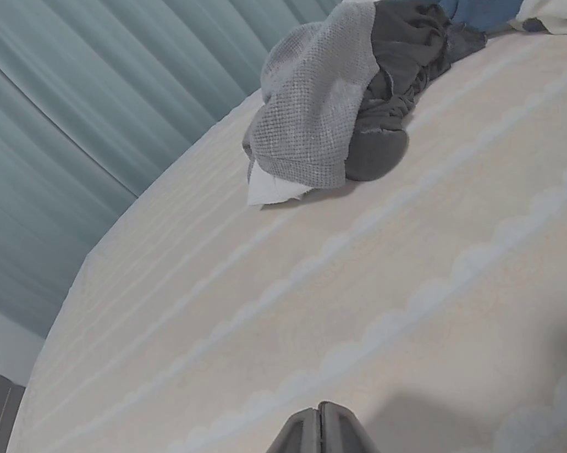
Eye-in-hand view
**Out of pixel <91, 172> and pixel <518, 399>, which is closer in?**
Pixel <518, 399> is nearer the lens.

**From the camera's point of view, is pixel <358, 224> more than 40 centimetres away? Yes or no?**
no

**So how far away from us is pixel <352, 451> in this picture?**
Somewhere near 5.9 centimetres.

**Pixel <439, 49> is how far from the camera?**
26.3 centimetres or so.

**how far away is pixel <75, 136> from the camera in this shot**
It's roughly 127.4 centimetres from the lens.

